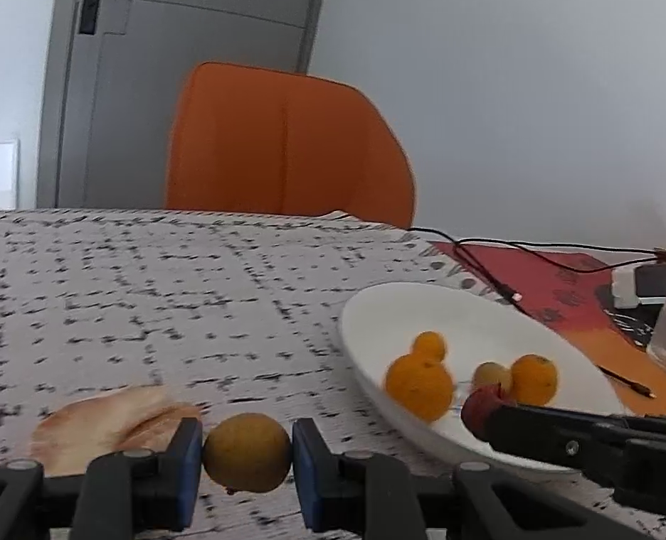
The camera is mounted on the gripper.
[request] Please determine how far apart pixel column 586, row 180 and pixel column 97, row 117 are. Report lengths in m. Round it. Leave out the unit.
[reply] 1.4
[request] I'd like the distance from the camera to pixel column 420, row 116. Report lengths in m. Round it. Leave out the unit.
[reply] 1.4
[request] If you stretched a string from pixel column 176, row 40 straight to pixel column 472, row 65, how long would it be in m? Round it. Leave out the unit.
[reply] 0.9
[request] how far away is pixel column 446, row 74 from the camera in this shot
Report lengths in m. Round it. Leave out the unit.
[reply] 1.3
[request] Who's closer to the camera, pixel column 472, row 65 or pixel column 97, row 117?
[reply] pixel column 472, row 65
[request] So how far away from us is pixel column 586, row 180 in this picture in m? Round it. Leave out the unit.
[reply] 1.0
